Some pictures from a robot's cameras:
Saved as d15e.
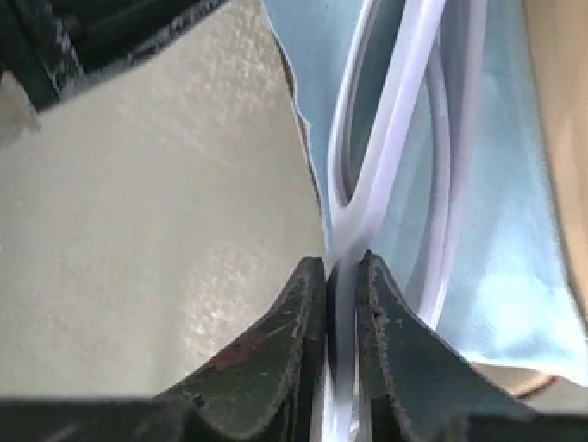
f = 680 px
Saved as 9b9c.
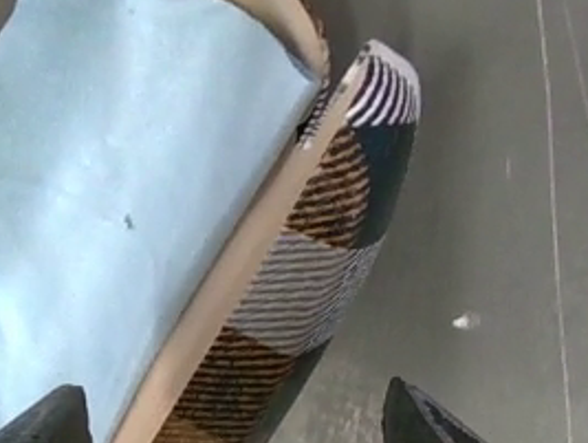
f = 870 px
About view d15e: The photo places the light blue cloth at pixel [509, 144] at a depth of 15.6 centimeters.
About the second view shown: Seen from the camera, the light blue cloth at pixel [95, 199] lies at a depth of 17.2 centimeters.
